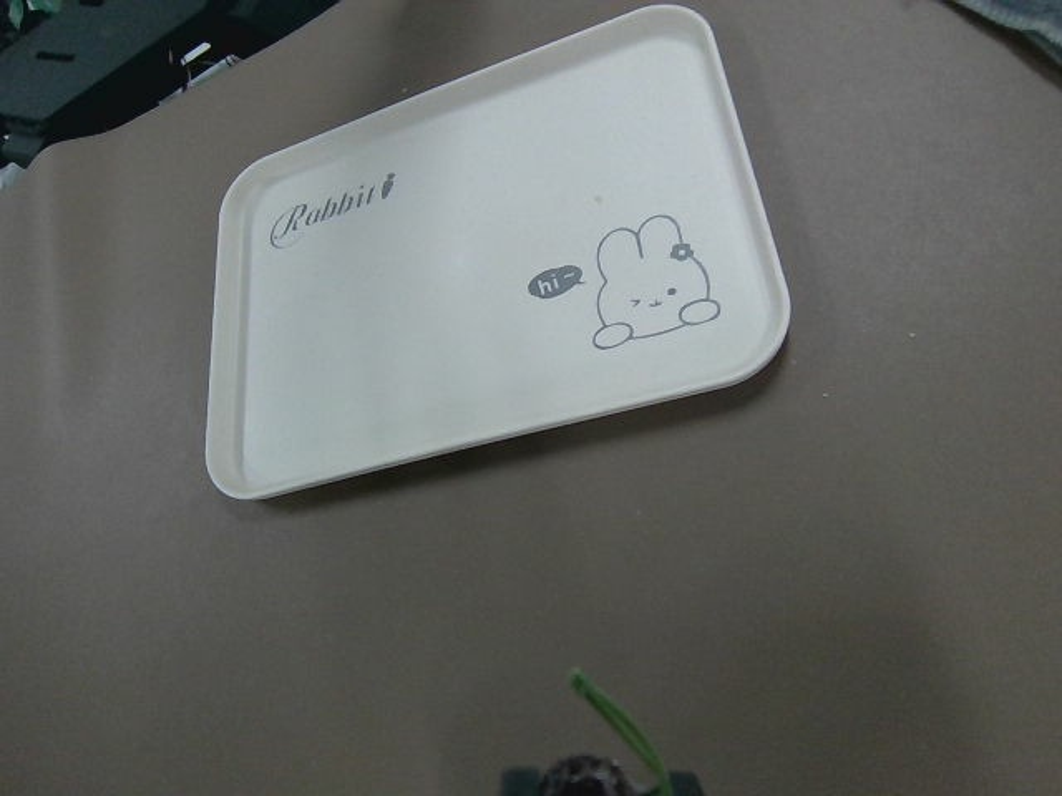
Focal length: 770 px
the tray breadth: 0.308 m.
